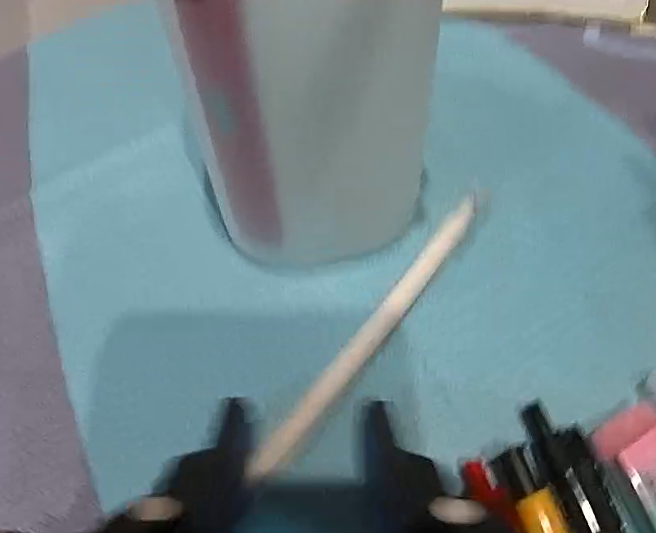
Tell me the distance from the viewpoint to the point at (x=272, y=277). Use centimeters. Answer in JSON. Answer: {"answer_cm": 15.6}
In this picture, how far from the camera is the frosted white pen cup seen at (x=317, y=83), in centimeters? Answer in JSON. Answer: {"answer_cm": 10.3}
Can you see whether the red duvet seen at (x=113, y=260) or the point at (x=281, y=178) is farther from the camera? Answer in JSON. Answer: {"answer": null}
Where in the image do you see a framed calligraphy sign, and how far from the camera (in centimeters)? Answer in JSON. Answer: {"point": null, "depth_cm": null}
